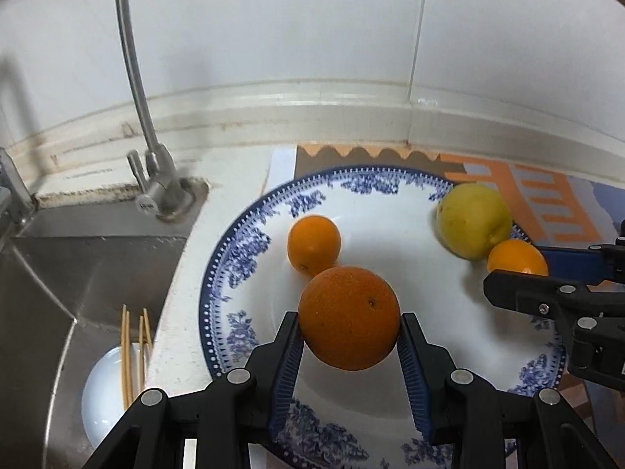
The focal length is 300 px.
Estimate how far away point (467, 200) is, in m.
0.170
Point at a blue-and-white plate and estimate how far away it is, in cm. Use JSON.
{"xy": [348, 432], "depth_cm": 11.3}
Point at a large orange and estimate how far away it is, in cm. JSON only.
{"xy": [348, 310], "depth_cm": 9.7}
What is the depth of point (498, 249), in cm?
15.0
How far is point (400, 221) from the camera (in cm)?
21.0
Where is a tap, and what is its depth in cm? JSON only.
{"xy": [164, 197], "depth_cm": 21.1}
